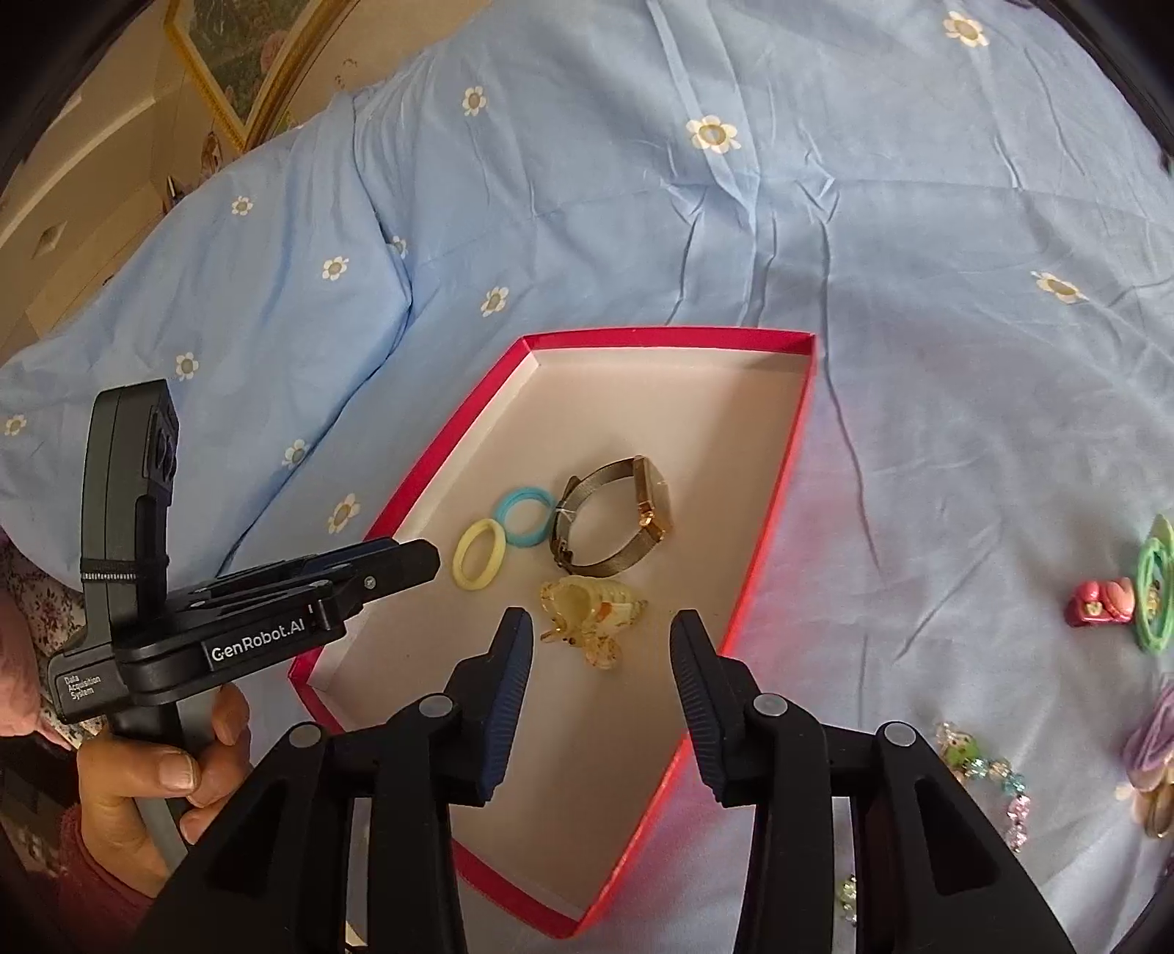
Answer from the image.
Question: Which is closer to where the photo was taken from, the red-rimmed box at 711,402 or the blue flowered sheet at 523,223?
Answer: The red-rimmed box.

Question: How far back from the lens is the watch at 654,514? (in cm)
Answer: 18.9 cm.

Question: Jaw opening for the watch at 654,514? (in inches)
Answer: 2.3 in.

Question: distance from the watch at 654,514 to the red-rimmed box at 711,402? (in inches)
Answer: 3.5 in.

